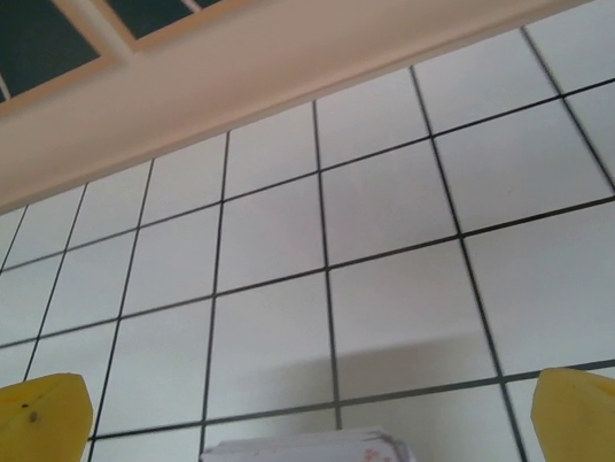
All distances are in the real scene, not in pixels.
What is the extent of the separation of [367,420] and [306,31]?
13.79 inches

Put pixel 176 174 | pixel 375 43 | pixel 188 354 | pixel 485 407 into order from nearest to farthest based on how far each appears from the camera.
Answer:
pixel 485 407 < pixel 188 354 < pixel 375 43 < pixel 176 174

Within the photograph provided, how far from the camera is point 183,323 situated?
37.2cm

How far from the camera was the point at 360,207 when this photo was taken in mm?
366

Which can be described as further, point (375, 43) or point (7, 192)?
point (7, 192)

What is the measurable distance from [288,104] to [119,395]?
317 millimetres

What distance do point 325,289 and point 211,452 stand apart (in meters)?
0.148

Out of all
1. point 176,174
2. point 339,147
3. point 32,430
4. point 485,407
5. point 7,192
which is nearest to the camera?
point 32,430

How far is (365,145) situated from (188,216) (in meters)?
0.182

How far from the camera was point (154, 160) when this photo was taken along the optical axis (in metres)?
0.516

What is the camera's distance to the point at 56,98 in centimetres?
49.1

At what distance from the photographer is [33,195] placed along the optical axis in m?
0.584

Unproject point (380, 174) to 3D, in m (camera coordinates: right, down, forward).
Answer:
(0.060, -0.047, 0.376)

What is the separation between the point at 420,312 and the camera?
0.301 metres

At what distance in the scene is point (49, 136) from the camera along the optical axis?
53.2 centimetres

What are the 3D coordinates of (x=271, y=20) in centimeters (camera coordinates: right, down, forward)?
(-3.4, -20.0, 42.8)

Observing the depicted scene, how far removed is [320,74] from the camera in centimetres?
47.3

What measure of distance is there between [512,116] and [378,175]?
113 mm

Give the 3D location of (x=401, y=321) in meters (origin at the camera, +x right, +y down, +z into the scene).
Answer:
(0.062, 0.060, 0.302)

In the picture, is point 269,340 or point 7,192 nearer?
point 269,340

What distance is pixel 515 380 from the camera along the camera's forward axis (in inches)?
10.14

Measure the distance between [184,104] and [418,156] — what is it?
27.5 centimetres
